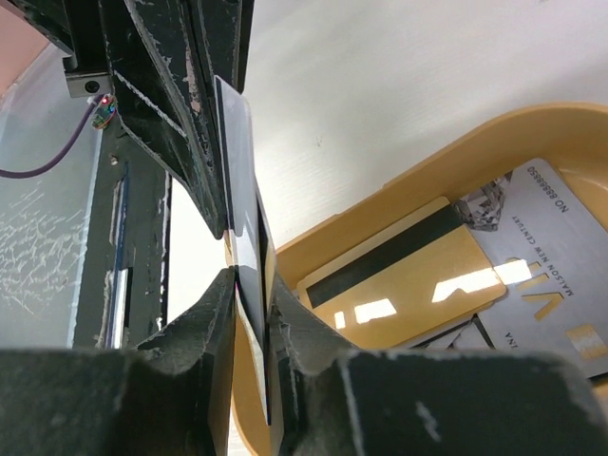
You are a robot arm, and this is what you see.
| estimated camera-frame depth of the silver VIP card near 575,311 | 0.151 m |
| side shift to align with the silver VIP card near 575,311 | right by 0.121 m |
